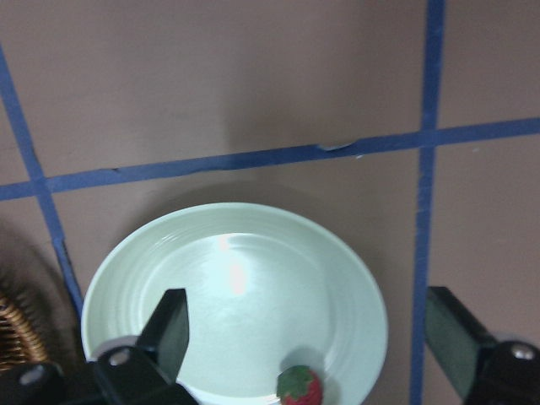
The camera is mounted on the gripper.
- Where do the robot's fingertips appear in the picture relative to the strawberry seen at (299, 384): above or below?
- above
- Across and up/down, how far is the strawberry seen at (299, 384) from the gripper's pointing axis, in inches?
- right 0.1 in, down 4.1 in
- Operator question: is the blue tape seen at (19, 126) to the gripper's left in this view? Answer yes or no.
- yes
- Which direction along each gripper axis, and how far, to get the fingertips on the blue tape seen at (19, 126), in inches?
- left 6.5 in, up 2.6 in, forward 3.3 in
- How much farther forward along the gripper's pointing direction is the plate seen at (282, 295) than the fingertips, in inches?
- 3.8 in
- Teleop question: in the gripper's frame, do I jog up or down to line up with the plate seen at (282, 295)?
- down
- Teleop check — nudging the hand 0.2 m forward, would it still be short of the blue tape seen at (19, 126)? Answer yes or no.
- no
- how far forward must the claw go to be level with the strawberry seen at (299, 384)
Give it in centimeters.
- 8.7 cm
